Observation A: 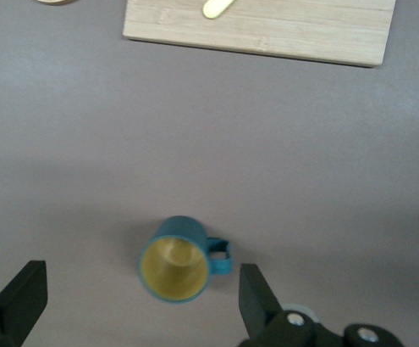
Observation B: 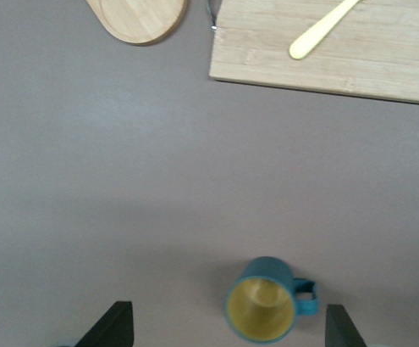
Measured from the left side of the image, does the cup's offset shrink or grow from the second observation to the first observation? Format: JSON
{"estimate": "shrink"}
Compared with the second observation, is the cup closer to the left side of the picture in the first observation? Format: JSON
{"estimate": "yes"}
